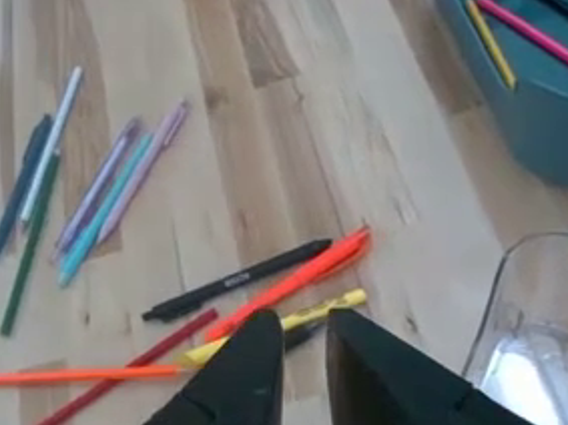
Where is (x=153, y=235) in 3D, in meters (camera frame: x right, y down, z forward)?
(-0.101, 0.018, 0.497)

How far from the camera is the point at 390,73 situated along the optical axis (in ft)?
1.74

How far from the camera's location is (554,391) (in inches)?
15.61

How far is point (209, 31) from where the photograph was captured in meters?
0.59

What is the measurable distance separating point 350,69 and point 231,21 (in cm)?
12.7

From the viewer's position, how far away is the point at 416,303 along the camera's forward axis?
437 millimetres

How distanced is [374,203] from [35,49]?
0.37 metres

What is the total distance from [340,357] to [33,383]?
1.374 ft

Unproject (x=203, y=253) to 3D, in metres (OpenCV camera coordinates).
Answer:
(-0.061, 0.031, 0.482)

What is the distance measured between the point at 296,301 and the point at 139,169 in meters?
0.17

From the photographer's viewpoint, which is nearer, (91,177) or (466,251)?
(466,251)

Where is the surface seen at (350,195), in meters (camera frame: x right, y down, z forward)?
(0.047, -0.012, 0.485)

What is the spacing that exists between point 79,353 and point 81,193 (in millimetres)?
137

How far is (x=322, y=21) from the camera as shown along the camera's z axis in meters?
0.57

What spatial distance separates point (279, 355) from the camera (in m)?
0.09

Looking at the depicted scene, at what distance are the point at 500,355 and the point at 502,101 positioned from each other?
0.534ft

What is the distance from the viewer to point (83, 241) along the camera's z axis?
1.642ft

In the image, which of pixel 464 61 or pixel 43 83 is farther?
pixel 43 83

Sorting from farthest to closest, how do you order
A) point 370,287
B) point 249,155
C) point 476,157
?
1. point 249,155
2. point 476,157
3. point 370,287

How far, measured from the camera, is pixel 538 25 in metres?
0.52

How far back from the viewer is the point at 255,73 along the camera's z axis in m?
0.56

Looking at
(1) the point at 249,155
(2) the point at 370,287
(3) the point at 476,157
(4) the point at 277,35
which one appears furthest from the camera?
(4) the point at 277,35

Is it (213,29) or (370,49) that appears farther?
(213,29)
